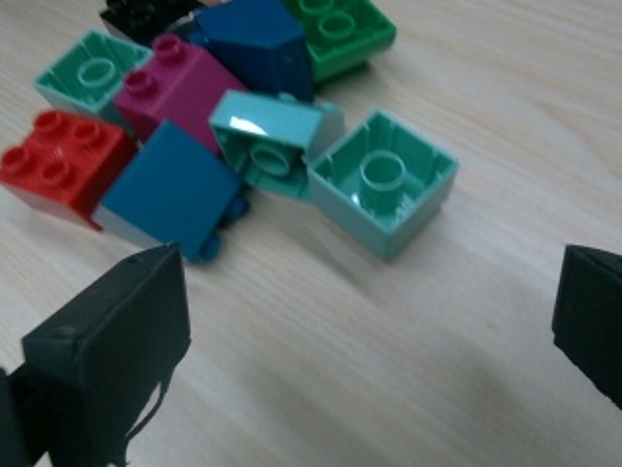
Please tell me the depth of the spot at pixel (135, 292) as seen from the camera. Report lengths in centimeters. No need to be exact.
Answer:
7 cm
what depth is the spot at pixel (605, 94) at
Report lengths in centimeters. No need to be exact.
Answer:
15 cm
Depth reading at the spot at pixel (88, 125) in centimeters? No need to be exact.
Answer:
14 cm
